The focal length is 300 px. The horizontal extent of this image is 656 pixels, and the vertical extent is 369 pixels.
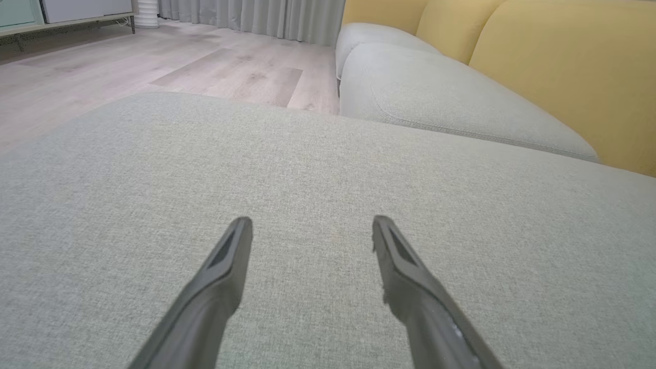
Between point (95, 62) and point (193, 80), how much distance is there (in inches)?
24.00

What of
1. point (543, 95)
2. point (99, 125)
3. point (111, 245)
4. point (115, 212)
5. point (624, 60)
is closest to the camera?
point (111, 245)

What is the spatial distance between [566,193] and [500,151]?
0.372 ft

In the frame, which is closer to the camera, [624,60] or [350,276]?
[350,276]

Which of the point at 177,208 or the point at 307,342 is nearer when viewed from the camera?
the point at 307,342

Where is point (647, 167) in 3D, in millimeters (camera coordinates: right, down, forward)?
(694, -38, 664)

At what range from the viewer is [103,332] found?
0.149m

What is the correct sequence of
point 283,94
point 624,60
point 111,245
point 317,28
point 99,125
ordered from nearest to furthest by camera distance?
point 111,245, point 99,125, point 624,60, point 283,94, point 317,28

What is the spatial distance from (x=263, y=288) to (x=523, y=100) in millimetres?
986

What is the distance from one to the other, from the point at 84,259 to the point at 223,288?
0.553 ft

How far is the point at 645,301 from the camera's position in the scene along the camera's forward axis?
9.09 inches

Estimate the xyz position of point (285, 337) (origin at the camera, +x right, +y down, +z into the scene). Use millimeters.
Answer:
(-24, 87, 165)

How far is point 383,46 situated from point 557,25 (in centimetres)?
64.2

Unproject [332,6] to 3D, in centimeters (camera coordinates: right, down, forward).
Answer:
(4.6, -195.6, 340.3)

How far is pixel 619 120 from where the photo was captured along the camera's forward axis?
0.728 m

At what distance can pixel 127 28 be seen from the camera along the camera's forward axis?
2.662 meters

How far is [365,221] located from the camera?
0.250m

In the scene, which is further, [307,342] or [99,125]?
[99,125]

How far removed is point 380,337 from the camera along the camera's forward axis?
6.88 inches

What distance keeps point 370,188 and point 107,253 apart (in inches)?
8.50

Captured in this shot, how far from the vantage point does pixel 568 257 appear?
0.256 meters

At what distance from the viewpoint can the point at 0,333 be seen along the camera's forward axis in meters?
0.138

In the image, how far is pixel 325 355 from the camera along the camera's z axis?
6.40 inches
